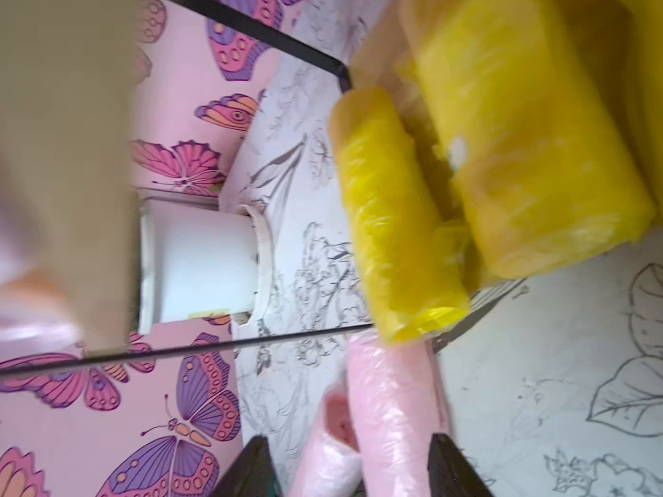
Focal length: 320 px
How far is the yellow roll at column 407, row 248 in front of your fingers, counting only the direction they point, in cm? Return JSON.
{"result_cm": 8.1}
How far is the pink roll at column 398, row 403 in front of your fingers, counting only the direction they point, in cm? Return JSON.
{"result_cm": 6.9}
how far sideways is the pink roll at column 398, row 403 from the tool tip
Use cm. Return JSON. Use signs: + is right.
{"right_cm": 2.8}
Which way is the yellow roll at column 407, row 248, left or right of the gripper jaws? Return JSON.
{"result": "right"}
